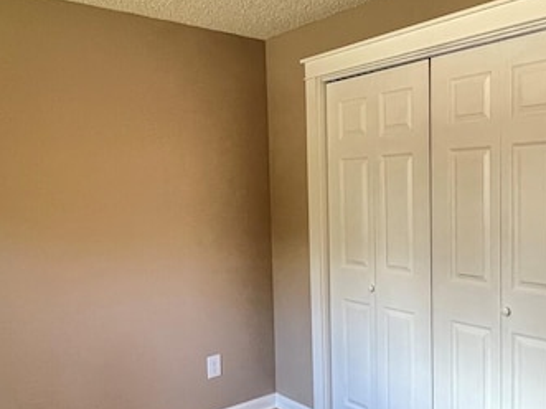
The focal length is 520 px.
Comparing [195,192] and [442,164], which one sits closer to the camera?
[442,164]

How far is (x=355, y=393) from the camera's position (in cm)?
285

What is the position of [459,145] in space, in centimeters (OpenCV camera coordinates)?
(82, -26, 218)

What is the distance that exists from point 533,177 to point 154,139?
1.99 m

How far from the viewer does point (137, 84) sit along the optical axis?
296 cm

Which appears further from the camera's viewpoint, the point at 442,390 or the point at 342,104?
the point at 342,104

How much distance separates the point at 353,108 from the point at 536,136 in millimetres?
1092

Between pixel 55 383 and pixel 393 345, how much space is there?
1670 mm

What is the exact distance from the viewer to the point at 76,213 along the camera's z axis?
280 cm

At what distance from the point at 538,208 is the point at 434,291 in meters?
0.67

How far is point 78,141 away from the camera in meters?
2.80

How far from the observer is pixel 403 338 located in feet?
8.30

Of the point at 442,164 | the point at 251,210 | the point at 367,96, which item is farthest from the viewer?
the point at 251,210

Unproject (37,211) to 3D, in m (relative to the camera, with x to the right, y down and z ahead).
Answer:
(-1.08, 0.04, 2.70)

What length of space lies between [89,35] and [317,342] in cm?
203

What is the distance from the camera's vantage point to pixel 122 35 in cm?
292

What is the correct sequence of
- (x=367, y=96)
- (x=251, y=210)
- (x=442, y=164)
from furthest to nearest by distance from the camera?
1. (x=251, y=210)
2. (x=367, y=96)
3. (x=442, y=164)

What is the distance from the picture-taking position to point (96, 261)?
2.85 m

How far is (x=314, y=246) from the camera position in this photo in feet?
9.86

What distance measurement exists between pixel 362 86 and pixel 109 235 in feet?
4.99

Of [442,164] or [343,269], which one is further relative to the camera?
[343,269]

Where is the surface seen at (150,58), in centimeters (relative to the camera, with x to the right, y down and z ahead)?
(-63, -79, 300)

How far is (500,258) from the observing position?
2035mm
